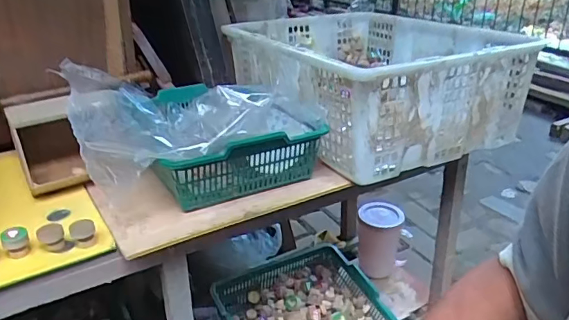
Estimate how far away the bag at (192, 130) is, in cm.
69.9
